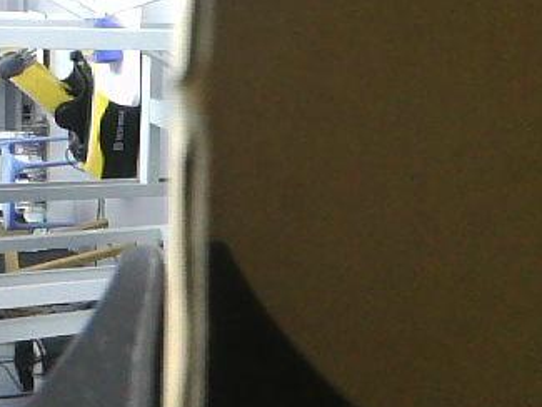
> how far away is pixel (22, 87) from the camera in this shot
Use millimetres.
It's 3362 millimetres away.
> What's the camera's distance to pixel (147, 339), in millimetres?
Somewhere near 92 millimetres.
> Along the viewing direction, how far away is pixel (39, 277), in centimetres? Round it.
184 centimetres, roughly.
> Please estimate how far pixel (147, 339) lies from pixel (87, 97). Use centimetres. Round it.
Around 347 centimetres, point to point.
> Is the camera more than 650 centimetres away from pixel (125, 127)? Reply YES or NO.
NO
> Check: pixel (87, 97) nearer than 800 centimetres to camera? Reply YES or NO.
YES
